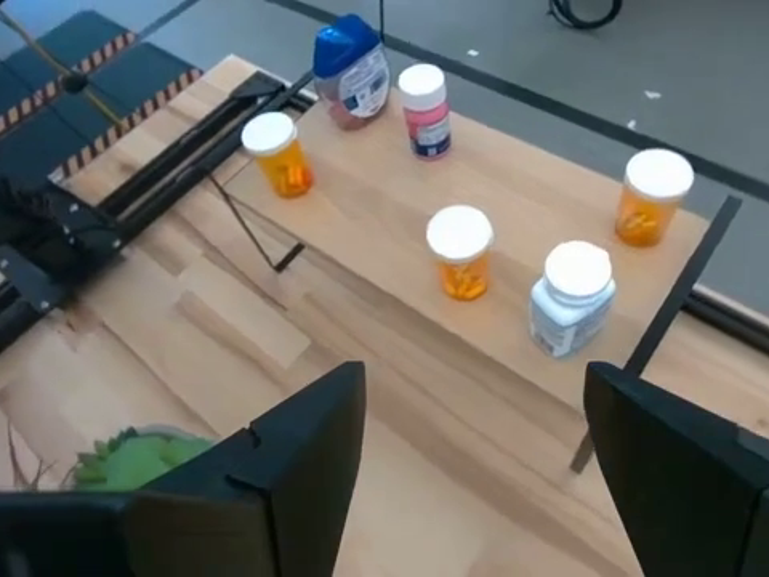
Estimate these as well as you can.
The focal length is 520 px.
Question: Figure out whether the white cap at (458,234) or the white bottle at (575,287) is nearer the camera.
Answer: white bottle

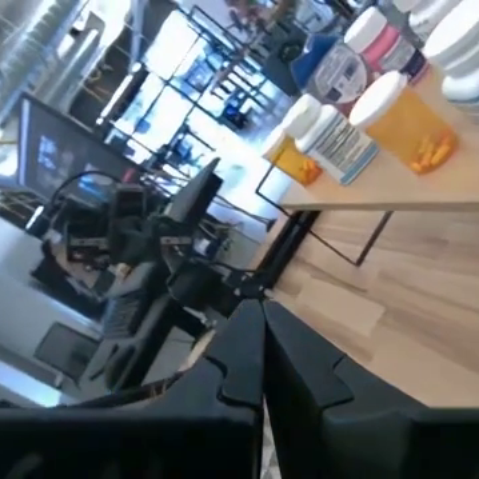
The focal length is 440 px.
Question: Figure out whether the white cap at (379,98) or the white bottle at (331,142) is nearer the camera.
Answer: white cap

